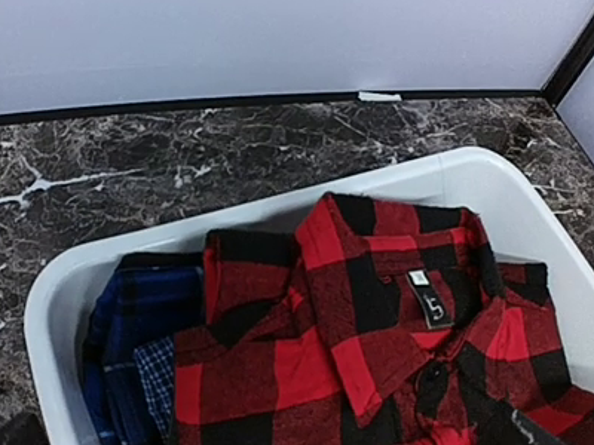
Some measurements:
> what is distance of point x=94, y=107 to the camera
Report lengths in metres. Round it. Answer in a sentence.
As far as I can tell, point x=94, y=107 is 0.52 m from the camera.
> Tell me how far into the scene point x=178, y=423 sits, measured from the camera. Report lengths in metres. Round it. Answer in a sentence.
Point x=178, y=423 appears at a camera distance of 0.21 m.
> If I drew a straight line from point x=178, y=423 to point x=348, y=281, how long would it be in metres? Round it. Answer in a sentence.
distance from point x=178, y=423 to point x=348, y=281 is roughly 0.10 m
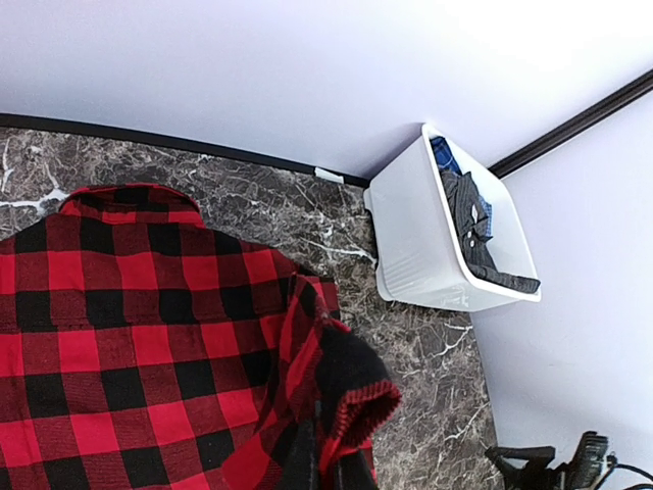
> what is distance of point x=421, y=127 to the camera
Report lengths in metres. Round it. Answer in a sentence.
As far as I can tell, point x=421, y=127 is 0.52 m from the camera.
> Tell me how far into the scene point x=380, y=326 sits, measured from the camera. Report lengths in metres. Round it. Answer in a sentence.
Point x=380, y=326 appears at a camera distance of 0.53 m.
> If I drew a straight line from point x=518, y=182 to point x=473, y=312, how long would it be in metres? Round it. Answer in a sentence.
distance from point x=518, y=182 to point x=473, y=312 is roughly 0.33 m
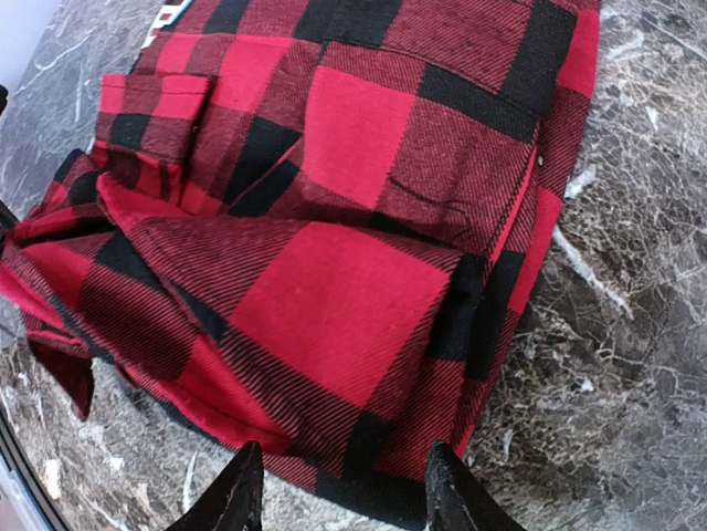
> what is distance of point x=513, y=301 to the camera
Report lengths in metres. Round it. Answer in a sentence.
As far as I can tell, point x=513, y=301 is 0.10 m from the camera.
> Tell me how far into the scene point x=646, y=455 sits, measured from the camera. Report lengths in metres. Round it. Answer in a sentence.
Point x=646, y=455 appears at a camera distance of 0.09 m.
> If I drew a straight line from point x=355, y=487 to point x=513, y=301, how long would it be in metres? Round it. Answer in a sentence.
distance from point x=355, y=487 to point x=513, y=301 is roughly 0.07 m
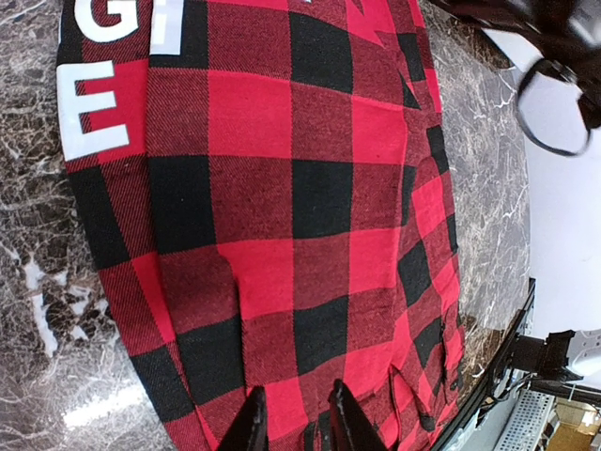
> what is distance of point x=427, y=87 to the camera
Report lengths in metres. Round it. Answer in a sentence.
As far as I can tell, point x=427, y=87 is 0.23 m from the camera.
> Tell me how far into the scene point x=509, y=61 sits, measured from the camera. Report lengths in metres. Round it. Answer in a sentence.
Point x=509, y=61 appears at a camera distance of 0.44 m.
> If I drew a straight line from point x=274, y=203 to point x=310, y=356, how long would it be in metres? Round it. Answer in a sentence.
distance from point x=274, y=203 to point x=310, y=356 is roughly 0.08 m
